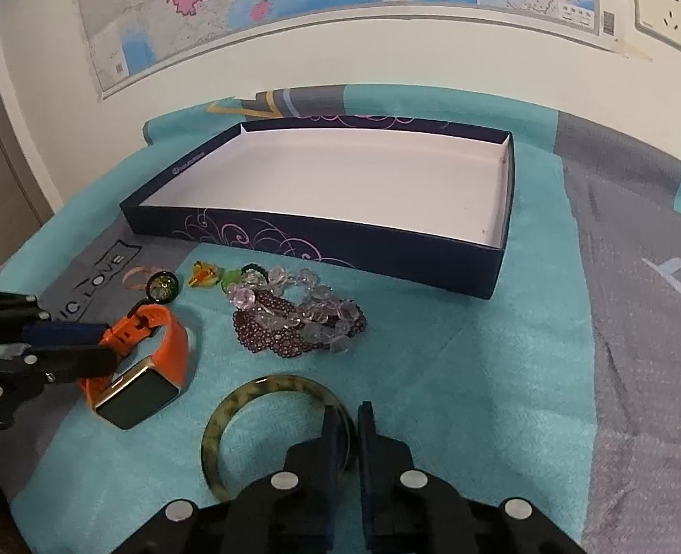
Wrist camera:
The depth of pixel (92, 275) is 23.5 cm.
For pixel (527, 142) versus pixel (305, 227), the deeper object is pixel (527, 142).
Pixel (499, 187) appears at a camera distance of 23.8 cm.
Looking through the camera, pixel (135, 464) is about 11.4 cm away.
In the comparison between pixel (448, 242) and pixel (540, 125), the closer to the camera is pixel (448, 242).
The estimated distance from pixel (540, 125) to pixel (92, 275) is 46.5 cm.
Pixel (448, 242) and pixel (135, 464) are 17.5 cm apart.
